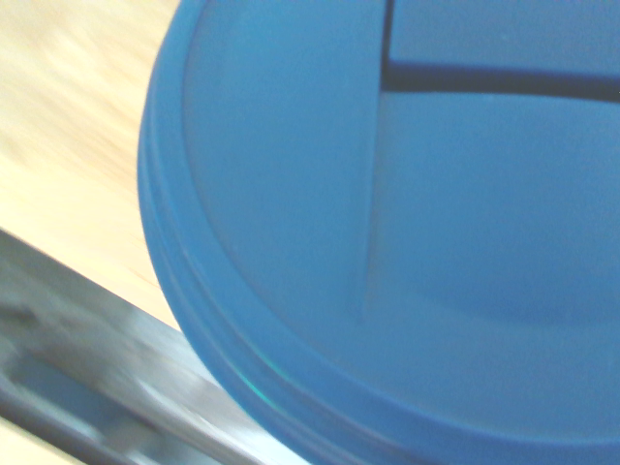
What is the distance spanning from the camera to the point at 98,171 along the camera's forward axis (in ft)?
1.143

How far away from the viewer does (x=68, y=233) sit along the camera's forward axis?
343 millimetres

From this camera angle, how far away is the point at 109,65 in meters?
0.355

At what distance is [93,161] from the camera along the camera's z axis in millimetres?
349

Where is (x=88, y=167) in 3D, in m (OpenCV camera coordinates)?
(-0.131, -0.035, 0.349)

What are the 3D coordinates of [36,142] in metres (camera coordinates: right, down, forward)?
(-0.161, -0.049, 0.348)

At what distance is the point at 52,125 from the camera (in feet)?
1.149

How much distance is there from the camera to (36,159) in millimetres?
347

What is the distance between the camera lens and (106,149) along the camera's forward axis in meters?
0.350

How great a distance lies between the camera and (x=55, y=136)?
0.350 metres

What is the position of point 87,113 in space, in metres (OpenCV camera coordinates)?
(-0.133, -0.067, 0.352)

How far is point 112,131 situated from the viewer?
35.1 centimetres
